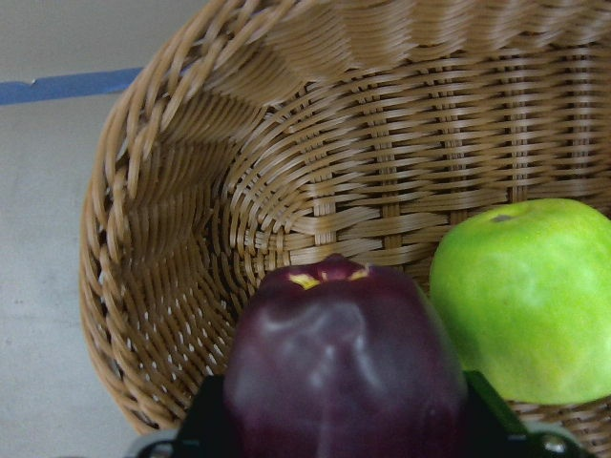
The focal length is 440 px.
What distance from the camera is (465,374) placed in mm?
143

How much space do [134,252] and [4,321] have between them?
12.0 cm

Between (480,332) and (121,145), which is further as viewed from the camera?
(480,332)

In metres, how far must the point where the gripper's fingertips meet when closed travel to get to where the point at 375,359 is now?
0.04

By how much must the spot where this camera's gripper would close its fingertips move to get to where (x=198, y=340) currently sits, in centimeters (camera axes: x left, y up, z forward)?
(6.3, 0.6, 4.7)

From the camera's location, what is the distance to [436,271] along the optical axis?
7.71 inches

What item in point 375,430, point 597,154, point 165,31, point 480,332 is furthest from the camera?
point 597,154

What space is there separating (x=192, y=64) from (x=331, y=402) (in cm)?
11.1

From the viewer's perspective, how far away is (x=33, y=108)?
0.20 metres

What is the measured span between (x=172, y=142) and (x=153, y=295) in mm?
63

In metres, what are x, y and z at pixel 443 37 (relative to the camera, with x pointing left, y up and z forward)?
(-0.058, 0.081, 0.189)

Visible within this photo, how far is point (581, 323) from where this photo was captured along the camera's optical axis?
16.5 cm

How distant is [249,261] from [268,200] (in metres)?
0.03

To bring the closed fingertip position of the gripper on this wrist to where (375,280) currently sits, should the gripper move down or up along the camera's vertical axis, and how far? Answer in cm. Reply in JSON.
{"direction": "up", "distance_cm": 4.1}

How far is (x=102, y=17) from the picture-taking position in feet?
0.64

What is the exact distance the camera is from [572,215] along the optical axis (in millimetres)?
177

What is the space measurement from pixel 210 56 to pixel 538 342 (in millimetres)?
156

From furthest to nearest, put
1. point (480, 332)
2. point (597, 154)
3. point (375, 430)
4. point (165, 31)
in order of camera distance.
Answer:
point (597, 154)
point (165, 31)
point (480, 332)
point (375, 430)

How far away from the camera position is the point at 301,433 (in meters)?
0.13

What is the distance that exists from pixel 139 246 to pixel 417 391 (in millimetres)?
109

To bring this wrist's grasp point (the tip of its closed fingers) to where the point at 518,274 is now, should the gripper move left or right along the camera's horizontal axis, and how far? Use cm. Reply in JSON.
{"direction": "right", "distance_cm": 6.9}

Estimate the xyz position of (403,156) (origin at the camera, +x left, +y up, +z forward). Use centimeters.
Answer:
(-4.6, 3.5, 21.2)

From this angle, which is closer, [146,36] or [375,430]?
[375,430]

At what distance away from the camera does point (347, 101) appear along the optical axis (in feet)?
0.67

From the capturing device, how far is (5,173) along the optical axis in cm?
20.9

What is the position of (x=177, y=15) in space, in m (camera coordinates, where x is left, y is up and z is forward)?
(0.058, 0.095, 0.197)

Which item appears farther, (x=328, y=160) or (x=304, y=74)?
(x=328, y=160)
